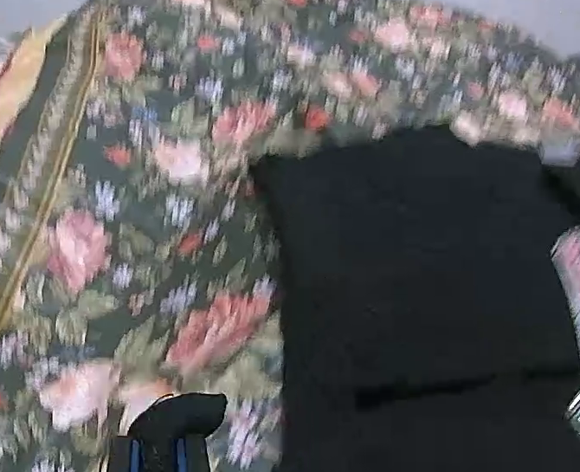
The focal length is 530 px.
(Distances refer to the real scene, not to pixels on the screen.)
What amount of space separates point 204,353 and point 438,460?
12.8cm

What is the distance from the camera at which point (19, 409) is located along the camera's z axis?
22.3 centimetres

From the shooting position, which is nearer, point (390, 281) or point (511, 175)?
point (390, 281)

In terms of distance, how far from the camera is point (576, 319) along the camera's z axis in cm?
22.4

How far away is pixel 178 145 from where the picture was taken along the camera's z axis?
480mm

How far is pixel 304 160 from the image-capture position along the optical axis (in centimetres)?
34.0

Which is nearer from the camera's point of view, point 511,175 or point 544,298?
point 544,298

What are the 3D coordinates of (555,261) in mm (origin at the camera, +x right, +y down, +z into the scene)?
(138, 7, 249)

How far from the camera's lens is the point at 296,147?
46.6 cm

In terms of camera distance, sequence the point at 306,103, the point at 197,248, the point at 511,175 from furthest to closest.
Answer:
1. the point at 306,103
2. the point at 197,248
3. the point at 511,175

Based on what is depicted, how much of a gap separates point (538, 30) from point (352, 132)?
1.361m

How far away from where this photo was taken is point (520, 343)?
0.694 ft

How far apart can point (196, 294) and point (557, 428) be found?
0.221 m

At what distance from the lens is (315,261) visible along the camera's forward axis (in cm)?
25.4

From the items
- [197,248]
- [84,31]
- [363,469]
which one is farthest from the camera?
[84,31]

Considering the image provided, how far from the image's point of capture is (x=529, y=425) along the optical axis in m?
0.183

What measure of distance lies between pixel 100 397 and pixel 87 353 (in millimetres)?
85

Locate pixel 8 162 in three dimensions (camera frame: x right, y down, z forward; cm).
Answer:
(-22.5, -6.7, 39.0)

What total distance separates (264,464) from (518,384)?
0.108 metres

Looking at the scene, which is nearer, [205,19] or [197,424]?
[197,424]

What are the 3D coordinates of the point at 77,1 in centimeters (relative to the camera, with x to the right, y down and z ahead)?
(-54.0, -67.2, 129.1)

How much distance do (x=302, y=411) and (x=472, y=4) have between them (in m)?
1.536

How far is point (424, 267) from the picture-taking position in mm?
243
